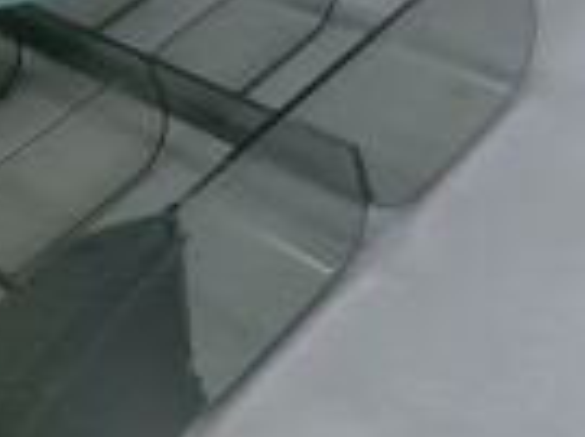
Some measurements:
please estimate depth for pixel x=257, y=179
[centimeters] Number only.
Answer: 15.7
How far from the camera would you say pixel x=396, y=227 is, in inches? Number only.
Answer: 7.7
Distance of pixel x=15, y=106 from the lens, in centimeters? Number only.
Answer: 25.3
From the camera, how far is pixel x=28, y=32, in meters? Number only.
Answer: 0.249
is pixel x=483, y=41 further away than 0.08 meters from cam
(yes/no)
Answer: Yes.
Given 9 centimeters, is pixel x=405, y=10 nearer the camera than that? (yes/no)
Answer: No.
